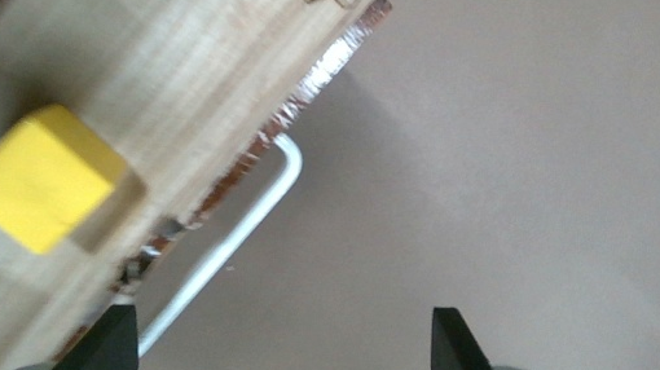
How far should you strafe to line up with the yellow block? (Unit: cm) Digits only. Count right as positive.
-10.9
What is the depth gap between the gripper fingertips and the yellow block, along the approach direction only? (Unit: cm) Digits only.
6.5
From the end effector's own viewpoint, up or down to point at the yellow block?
up
